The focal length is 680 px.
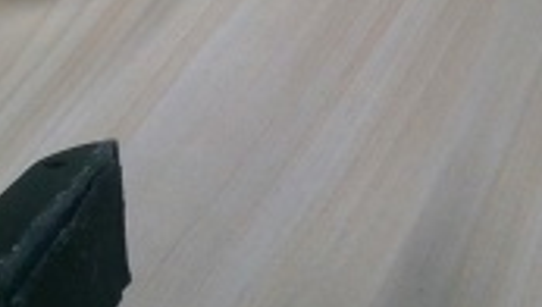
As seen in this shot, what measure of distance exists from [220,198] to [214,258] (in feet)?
0.048

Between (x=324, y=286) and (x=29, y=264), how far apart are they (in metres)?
0.089

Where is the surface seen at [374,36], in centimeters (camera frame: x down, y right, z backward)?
(-3.2, 2.9, -18.5)

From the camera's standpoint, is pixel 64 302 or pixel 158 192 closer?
pixel 64 302

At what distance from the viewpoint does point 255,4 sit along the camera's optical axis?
0.190 metres

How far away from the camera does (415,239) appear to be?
0.155m

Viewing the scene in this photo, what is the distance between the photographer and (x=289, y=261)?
0.499 ft

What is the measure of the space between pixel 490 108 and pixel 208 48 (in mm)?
76

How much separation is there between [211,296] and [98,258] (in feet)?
0.215

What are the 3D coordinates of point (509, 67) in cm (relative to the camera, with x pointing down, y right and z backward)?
(-2.3, 6.4, -18.0)

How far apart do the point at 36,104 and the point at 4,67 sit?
0.015 metres

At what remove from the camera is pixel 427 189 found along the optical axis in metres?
0.161

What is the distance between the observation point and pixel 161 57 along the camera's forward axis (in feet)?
0.593

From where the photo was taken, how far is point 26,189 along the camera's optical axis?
0.082 meters

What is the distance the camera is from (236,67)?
0.179 meters

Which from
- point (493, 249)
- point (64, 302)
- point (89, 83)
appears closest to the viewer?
point (64, 302)

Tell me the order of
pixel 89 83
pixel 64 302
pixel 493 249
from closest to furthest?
1. pixel 64 302
2. pixel 493 249
3. pixel 89 83

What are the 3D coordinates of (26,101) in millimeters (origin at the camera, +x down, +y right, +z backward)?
(-13, -61, -173)

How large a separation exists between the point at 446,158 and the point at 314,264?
0.043m

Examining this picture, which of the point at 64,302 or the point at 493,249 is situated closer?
the point at 64,302

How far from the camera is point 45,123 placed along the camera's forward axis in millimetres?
170

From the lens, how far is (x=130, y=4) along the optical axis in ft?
0.622
